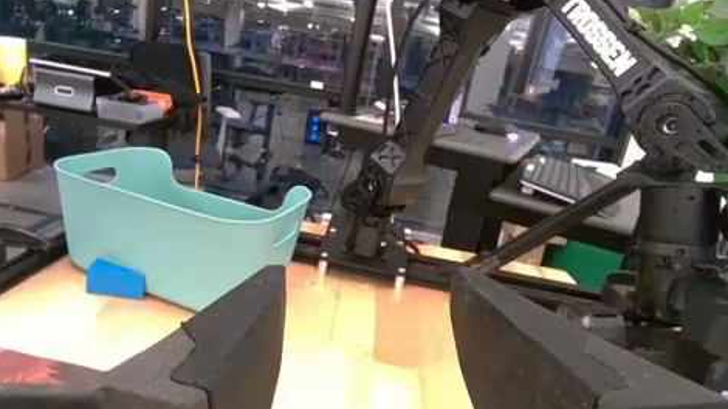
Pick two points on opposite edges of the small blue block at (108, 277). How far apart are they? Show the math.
Real size ≈ 6.3 cm
Opposite edges: (86, 275), (145, 282)
Apparent size = √((145 − 86)² + (282 − 275)²) = 59 px
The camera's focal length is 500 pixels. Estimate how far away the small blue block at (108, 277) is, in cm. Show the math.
Distance from the camera = focal length × real size ÷ apparent size = 500 × 6.3 ÷ 59 = 53.4 cm
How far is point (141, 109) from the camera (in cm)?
186.9
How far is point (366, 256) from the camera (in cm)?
70.0
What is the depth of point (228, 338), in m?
0.072
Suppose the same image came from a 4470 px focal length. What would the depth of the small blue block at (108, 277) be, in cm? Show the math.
Distance from the camera = focal length × real size ÷ apparent size = 4470 × 6.3 ÷ 59 = 477.3 cm
